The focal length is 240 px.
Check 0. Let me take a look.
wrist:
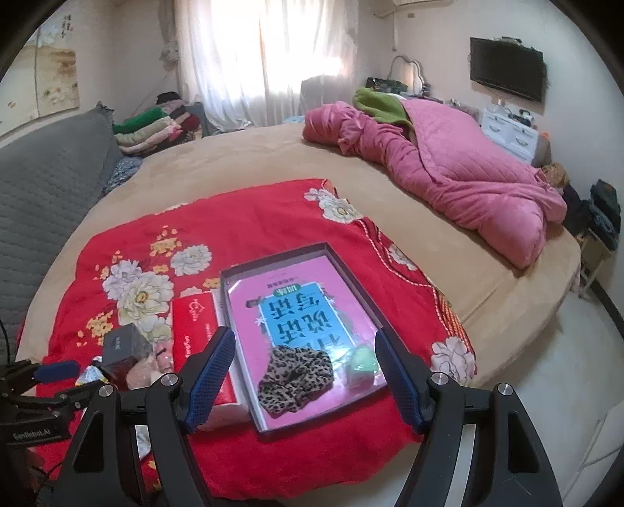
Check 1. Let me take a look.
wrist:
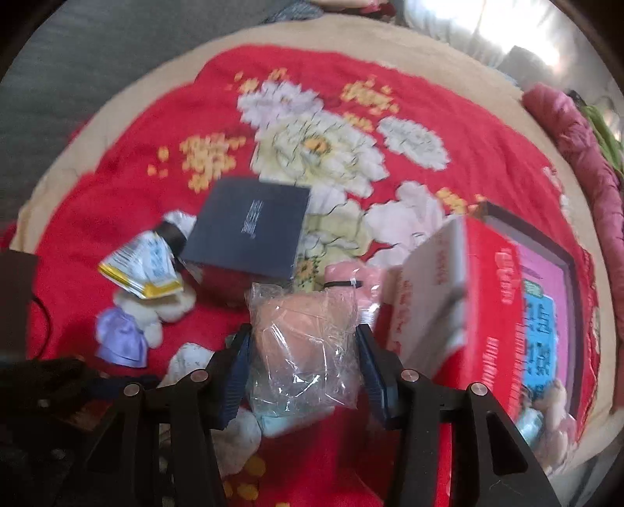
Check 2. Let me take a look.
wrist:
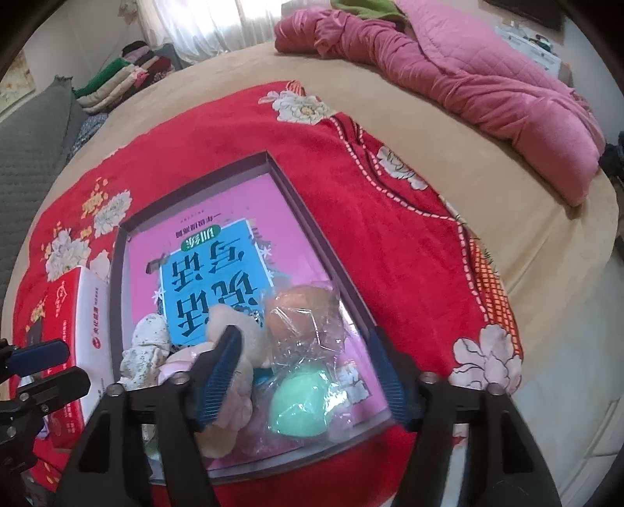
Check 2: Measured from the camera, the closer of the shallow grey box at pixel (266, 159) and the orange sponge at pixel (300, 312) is the orange sponge.
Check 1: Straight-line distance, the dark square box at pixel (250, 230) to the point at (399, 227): 13.8 centimetres.
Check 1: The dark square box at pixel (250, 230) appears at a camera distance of 14.3 centimetres.
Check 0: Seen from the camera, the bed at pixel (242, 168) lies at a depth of 91.8 centimetres.
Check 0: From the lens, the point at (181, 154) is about 124.2 centimetres away.
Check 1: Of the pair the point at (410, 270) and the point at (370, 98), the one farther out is the point at (370, 98).
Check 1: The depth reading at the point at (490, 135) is 30.9 centimetres.
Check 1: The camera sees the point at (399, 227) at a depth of 21.0 centimetres.
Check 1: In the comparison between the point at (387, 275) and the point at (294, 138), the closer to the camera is the point at (387, 275).
